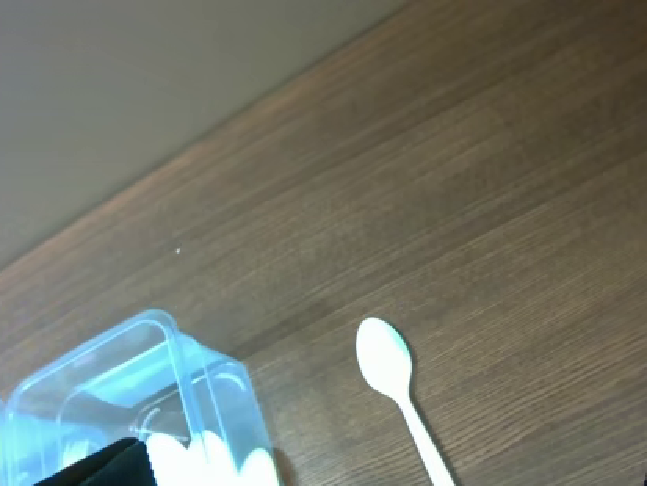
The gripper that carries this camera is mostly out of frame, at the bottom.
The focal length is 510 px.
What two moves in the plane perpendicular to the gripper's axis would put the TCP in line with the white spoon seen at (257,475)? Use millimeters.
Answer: Left by 100mm and down by 203mm.
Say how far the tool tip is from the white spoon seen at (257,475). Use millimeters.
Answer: 299mm.
